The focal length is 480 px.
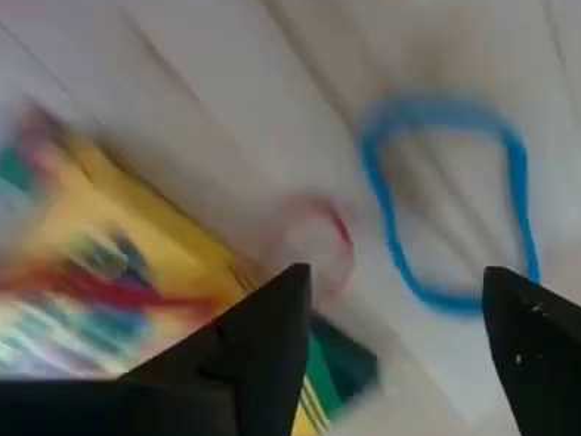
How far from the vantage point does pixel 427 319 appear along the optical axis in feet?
0.446

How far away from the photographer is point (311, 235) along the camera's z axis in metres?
0.123

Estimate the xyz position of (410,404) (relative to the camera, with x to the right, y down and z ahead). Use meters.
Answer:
(0.039, 0.060, 0.154)

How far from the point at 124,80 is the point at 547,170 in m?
0.100

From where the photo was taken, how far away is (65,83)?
0.346ft

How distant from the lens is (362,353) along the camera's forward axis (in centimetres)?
13.9

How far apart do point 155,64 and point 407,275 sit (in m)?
0.080

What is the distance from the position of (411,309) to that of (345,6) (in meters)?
0.082

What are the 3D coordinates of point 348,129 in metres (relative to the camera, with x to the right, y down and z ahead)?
(0.013, -0.020, 0.108)

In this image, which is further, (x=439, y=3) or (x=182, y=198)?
(x=182, y=198)

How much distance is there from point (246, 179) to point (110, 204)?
3.0 cm

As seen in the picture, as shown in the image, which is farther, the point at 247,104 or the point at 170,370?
the point at 247,104

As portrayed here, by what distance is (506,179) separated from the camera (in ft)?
0.372

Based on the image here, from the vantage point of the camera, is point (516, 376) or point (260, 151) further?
point (260, 151)

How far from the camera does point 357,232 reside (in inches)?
4.79

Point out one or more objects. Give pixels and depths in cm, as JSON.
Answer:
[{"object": "yellow-and-green card box", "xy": [102, 218], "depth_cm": 11.1}]

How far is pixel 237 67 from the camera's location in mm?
102

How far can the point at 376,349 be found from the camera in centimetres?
14.2
